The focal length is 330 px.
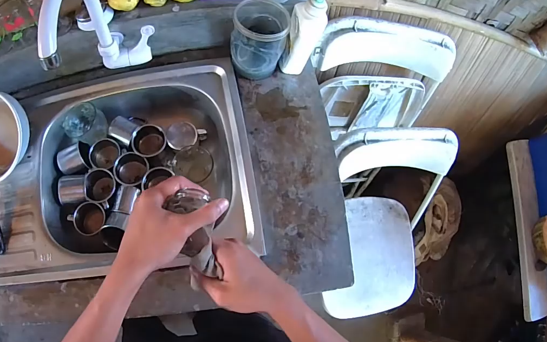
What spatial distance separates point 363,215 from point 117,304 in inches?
36.04

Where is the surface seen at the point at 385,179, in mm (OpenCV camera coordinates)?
(512, 20, 1458)

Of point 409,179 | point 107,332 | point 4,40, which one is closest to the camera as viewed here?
point 107,332

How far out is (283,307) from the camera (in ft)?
1.19

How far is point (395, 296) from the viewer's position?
1005mm

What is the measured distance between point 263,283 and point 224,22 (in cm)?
48.5

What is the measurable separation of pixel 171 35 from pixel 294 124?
29.0 cm

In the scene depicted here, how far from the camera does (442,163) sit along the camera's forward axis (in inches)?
34.18

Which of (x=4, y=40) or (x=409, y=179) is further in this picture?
(x=409, y=179)

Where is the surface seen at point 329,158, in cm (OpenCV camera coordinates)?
(10.9, -2.6, 63.4)

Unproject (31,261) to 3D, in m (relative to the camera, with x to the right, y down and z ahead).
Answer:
(-0.441, 0.154, 0.478)

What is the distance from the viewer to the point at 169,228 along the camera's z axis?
335 millimetres

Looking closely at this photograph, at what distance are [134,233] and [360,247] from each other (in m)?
0.86

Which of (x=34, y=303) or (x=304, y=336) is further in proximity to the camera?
(x=34, y=303)

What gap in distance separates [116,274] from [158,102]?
441mm

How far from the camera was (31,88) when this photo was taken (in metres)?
0.57

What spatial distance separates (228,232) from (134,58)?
0.35 metres

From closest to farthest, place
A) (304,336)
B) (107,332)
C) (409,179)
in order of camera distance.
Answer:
1. (107,332)
2. (304,336)
3. (409,179)

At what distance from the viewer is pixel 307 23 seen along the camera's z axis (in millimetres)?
527

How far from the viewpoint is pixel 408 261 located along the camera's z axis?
1.05 metres

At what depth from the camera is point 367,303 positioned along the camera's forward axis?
3.247 feet

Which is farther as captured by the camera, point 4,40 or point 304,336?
point 4,40

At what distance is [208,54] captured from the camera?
0.66m
